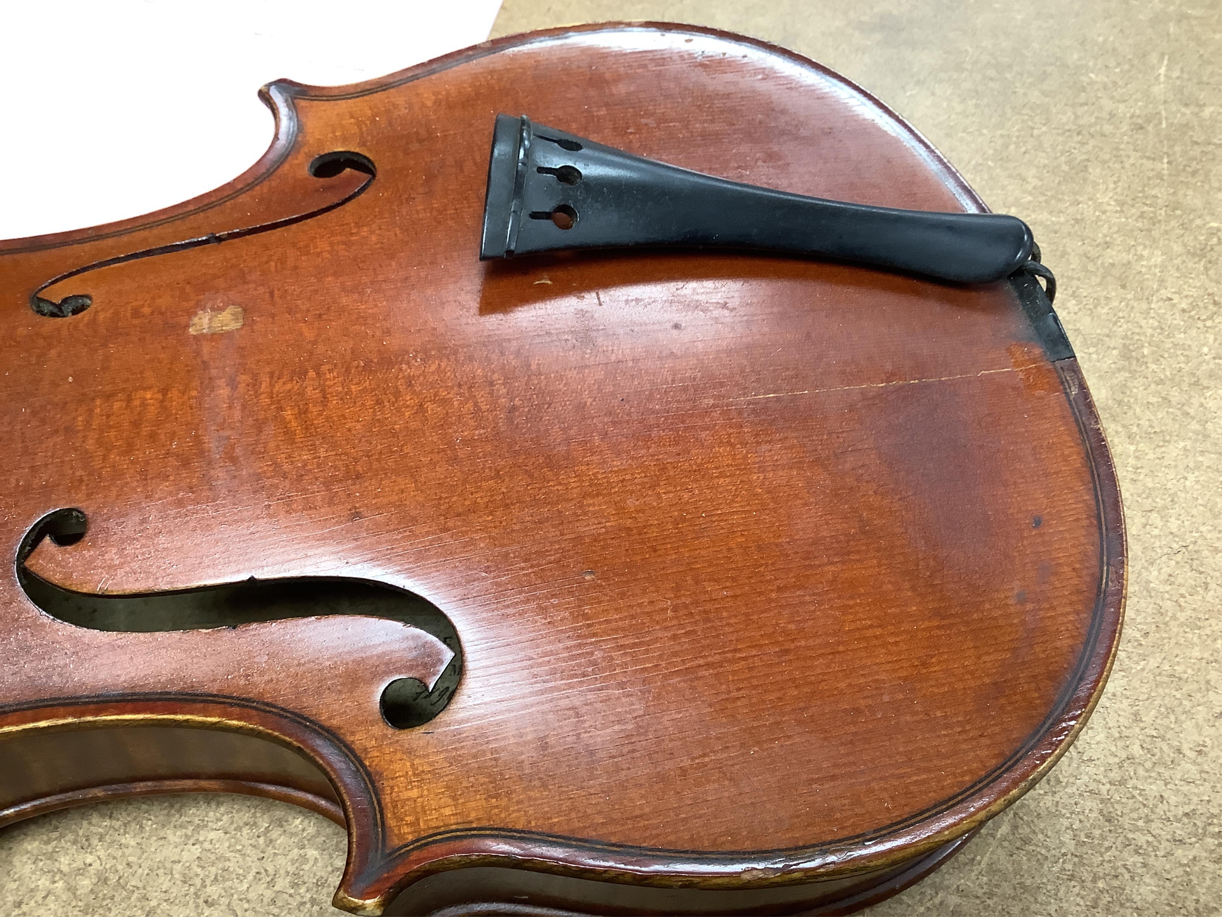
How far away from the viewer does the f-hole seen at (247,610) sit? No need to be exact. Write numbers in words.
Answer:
Twenty-three centimetres.
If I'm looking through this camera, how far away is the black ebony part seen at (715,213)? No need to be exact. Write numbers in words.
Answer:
Twenty-two centimetres.
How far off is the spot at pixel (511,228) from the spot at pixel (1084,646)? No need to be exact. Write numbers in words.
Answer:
Twelve centimetres.
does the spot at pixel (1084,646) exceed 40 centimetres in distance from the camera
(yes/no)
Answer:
No.
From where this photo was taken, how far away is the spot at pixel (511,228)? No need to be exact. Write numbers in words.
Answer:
Twenty-two centimetres.
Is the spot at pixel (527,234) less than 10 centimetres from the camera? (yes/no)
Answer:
No.
